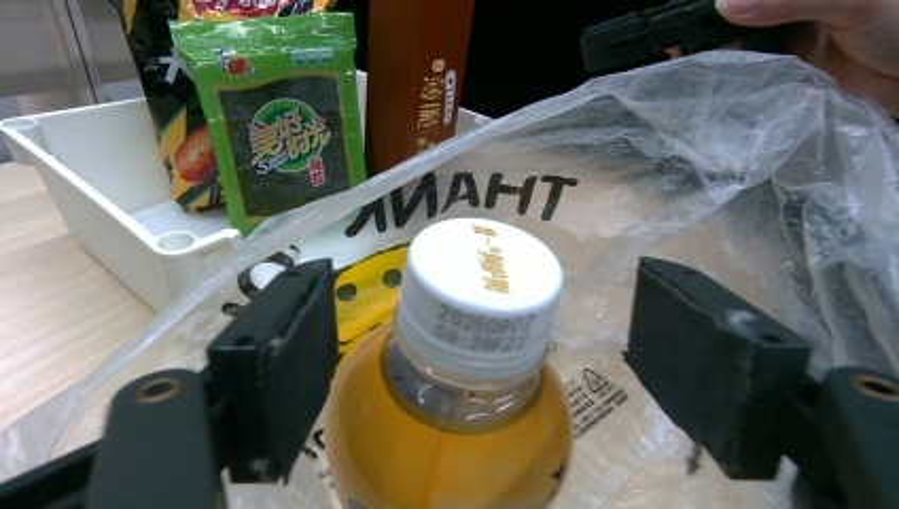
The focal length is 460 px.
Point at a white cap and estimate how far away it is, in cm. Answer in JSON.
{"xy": [482, 274], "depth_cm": 8.2}
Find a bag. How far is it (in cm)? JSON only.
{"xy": [707, 162], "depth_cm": 21.7}
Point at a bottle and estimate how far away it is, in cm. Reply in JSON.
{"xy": [448, 416], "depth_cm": 8.9}
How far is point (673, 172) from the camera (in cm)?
21.9
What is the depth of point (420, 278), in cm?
8.1
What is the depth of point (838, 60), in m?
0.241
